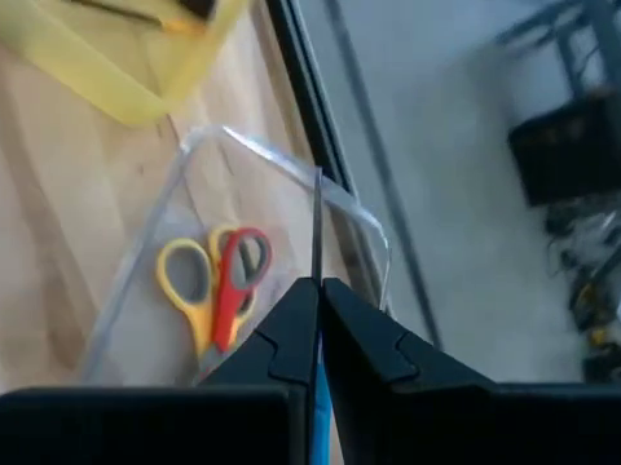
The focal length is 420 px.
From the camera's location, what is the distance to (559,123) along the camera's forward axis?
2.427 m

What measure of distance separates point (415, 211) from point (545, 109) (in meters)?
1.691

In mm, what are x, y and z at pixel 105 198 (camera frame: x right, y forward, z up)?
(-137, 273, 23)

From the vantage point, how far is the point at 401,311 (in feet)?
5.956

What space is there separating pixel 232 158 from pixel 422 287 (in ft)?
5.623

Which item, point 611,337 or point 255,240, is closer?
point 255,240

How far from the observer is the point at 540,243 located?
2.659 metres

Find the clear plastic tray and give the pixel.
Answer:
(355, 222)

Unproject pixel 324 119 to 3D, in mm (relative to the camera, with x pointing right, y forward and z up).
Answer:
(12, 392, 105)

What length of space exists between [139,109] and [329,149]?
18.3 centimetres

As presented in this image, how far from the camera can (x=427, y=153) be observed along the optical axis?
7.035 ft

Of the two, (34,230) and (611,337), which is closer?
(34,230)

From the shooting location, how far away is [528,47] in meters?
2.954

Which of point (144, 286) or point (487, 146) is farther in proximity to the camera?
point (487, 146)

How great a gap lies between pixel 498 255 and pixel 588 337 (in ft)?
3.478

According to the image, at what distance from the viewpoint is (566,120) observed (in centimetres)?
239.9

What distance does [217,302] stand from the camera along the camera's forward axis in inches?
11.38

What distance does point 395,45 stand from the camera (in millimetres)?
2142
